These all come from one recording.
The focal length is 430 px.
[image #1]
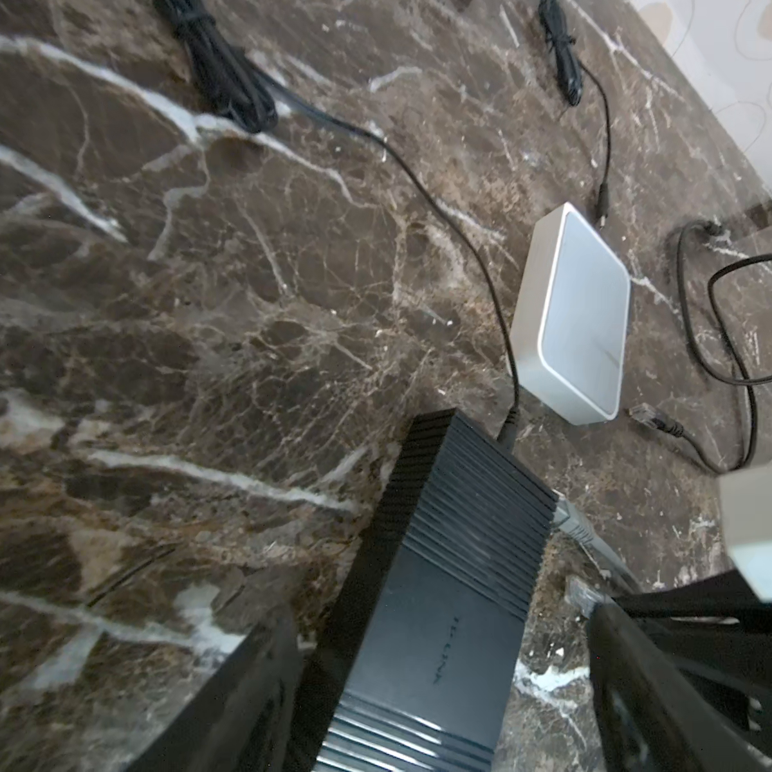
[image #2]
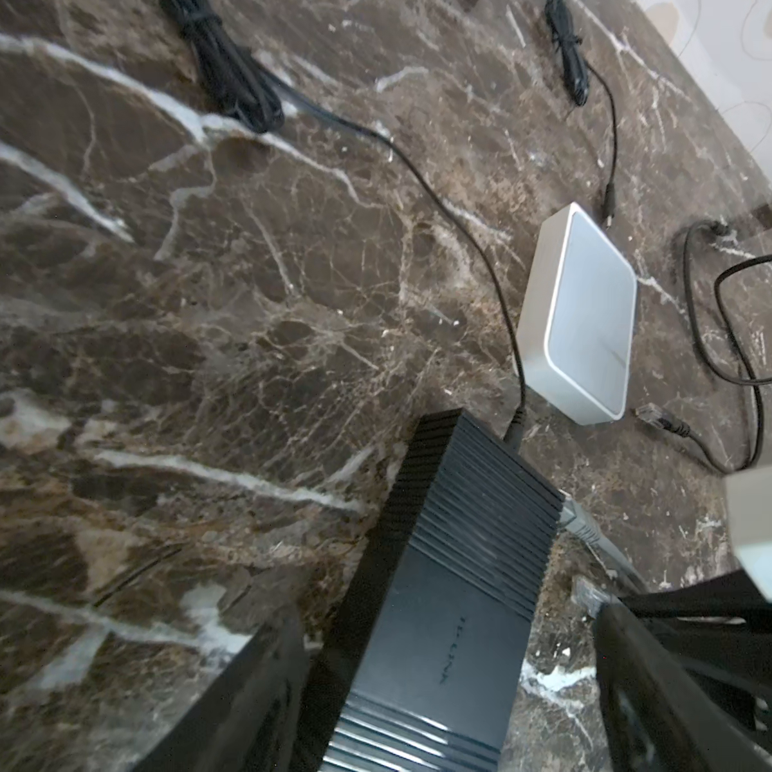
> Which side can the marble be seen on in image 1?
left
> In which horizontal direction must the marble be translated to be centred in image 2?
right
